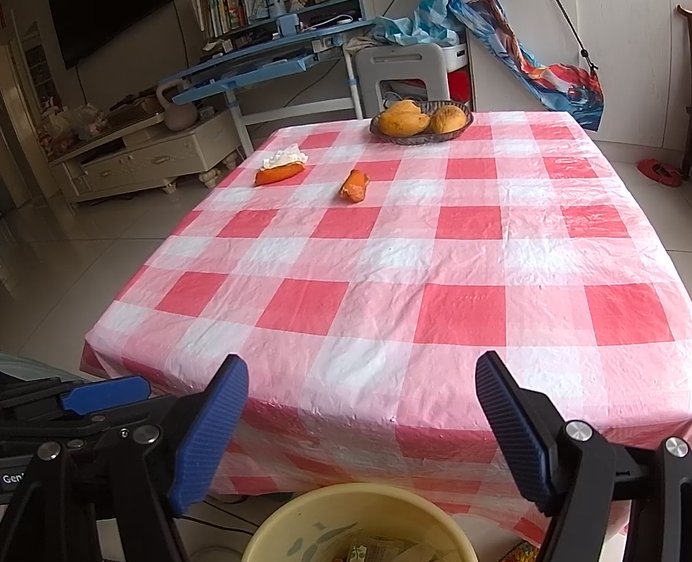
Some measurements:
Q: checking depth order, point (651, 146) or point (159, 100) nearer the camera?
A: point (651, 146)
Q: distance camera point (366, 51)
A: 114.1 centimeters
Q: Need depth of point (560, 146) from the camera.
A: 37.7 centimeters
